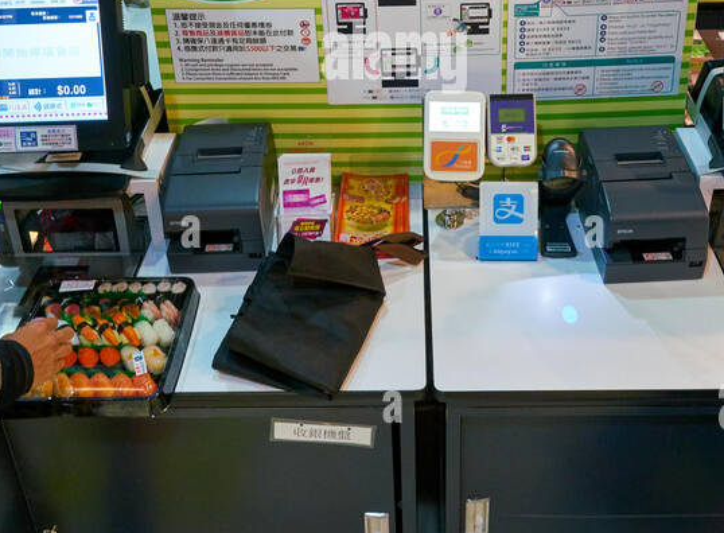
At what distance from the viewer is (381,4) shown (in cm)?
212

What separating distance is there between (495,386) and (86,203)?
0.99m

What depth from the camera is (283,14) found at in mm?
2138

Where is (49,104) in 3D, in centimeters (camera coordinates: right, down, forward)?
(-70, -37, 203)

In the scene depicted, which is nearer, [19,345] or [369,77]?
[19,345]

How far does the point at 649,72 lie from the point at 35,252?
1561 mm

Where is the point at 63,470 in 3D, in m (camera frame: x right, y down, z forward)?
(-0.64, 0.43, 2.09)

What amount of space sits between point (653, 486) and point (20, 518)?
55.2 inches

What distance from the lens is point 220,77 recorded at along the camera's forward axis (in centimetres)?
225

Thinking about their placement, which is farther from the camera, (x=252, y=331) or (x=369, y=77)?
(x=369, y=77)

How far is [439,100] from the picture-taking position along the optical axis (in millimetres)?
2142

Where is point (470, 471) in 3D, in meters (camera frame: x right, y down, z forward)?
(0.24, 0.43, 2.04)

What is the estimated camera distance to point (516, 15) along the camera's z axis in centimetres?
214

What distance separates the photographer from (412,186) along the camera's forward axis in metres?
2.41

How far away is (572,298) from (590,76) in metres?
0.59

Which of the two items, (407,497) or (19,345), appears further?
(407,497)

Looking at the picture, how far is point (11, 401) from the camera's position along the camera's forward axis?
5.81 ft

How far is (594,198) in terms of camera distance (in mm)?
2069

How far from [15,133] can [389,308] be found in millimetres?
922

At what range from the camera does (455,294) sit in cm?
206

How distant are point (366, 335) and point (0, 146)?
92 centimetres
